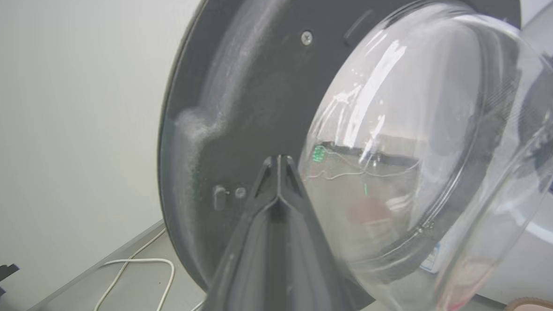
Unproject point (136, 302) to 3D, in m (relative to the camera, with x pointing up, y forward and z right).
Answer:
(-0.433, 0.684, -0.411)

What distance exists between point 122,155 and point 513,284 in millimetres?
1068

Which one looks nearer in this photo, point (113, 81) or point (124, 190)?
point (113, 81)

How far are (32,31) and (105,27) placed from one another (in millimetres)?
158

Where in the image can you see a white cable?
[133, 260]

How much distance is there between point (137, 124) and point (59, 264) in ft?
1.70

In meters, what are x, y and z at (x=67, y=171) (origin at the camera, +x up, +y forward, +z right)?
(-0.047, 0.656, -0.598)

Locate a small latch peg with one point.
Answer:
[219,197]

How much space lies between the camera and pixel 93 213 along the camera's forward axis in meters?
0.75

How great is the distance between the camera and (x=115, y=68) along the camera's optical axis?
0.64 meters

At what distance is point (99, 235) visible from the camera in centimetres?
78.4

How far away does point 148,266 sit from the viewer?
79.4cm

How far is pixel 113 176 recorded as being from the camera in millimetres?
742

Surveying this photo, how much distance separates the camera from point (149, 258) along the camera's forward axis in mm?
827

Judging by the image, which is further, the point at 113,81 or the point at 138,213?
the point at 138,213

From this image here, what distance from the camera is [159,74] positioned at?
2.299 feet

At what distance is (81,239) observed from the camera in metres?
0.75

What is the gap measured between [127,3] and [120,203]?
611mm
